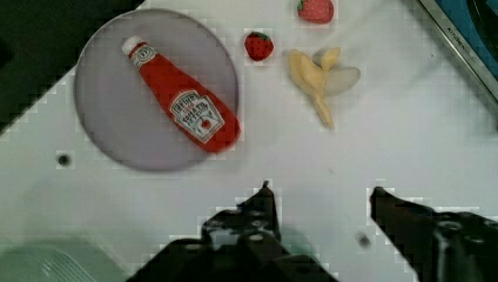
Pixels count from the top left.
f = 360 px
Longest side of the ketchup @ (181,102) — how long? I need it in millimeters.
204 millimeters
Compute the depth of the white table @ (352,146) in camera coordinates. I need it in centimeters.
55.8 centimeters
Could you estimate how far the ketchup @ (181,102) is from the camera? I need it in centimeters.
48.6 centimeters
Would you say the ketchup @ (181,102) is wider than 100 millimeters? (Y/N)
N
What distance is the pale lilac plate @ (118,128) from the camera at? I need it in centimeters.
52.3 centimeters
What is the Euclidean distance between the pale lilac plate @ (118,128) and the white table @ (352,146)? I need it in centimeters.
35.1 centimeters
